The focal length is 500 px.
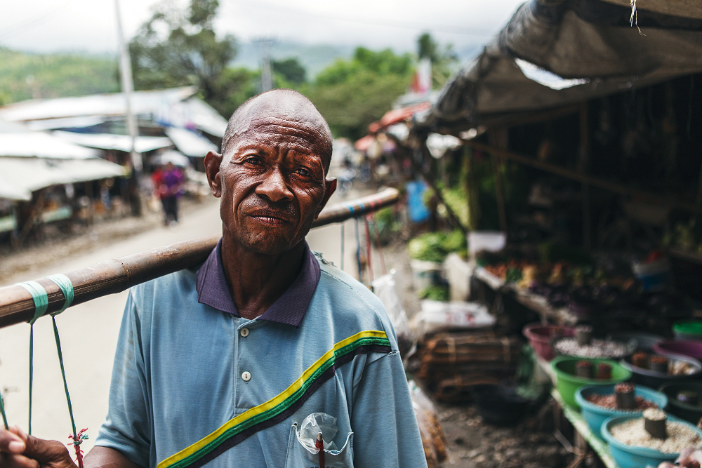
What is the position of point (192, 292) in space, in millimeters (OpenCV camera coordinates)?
(-448, 165, 1428)

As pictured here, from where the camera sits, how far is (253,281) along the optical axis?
141 centimetres

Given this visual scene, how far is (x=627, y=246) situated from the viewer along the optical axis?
652cm

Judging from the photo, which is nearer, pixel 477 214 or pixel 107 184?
pixel 477 214

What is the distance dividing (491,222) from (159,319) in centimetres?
740

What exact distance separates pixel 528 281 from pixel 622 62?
11.5 feet

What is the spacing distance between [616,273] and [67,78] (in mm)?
47300

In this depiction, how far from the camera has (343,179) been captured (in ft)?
84.1

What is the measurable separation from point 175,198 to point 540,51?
14184 mm

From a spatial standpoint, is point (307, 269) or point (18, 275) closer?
point (307, 269)

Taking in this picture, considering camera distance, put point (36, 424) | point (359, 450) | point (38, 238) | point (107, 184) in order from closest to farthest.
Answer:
point (359, 450) → point (36, 424) → point (38, 238) → point (107, 184)

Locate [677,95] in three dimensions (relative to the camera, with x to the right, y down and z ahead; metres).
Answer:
(3.38, -1.44, 5.23)

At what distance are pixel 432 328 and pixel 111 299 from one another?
5030mm

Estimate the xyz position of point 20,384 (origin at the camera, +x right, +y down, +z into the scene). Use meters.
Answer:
(-3.21, 1.47, 4.90)

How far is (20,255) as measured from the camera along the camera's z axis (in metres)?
11.7

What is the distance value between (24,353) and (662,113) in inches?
300

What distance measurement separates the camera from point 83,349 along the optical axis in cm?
574

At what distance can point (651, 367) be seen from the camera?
3.74 m

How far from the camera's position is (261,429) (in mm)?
1270

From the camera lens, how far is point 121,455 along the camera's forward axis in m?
1.36

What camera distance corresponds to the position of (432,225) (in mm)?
11906

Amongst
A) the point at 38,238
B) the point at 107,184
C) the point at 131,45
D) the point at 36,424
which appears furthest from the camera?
the point at 131,45

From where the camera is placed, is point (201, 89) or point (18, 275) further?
point (201, 89)
